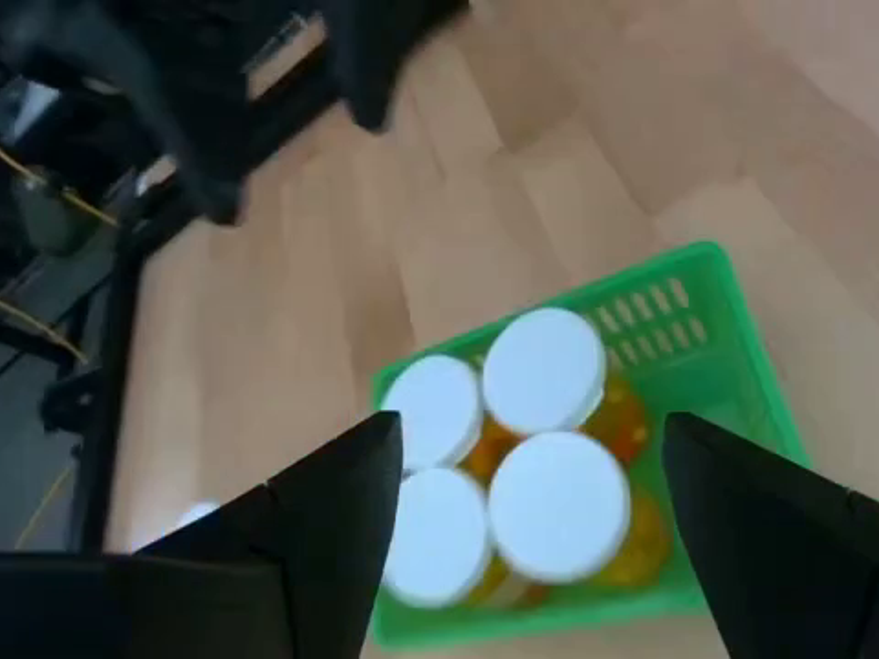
Is a gripper opening of 1.1 inches wide enough to fit around the white cap located at column 557, row 502?
1: No
2: Yes
1: No
With respect to the picture, does the small bright green plastic basket located at column 667, row 313 head down or up to reach the white cap located at column 557, row 502?
1: down
2: up
1: down
To reach the pill bottle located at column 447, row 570, which way would the small bright green plastic basket located at column 667, row 313 need to slide across the image, right or left?
1: right
2: left
2: left
Using the small bright green plastic basket located at column 667, row 313 as the origin, is the pill bottle up or down along the image's vertical axis?
1: up
2: down
2: down
